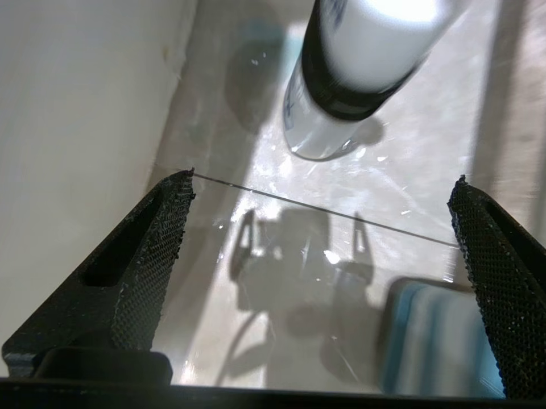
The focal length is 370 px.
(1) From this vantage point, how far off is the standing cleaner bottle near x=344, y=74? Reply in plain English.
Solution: The range from the camera to the standing cleaner bottle near x=344, y=74 is 19.6 cm.
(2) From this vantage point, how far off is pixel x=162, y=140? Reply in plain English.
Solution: The range from the camera to pixel x=162, y=140 is 36.8 cm.
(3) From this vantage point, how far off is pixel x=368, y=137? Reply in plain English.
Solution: The range from the camera to pixel x=368, y=137 is 38.9 cm.
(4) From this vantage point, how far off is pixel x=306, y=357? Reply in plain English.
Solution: The range from the camera to pixel x=306, y=357 is 36.1 cm.
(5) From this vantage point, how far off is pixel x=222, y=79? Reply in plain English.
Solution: The range from the camera to pixel x=222, y=79 is 37.9 cm.
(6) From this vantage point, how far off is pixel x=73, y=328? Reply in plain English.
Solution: The range from the camera to pixel x=73, y=328 is 6.6 cm.
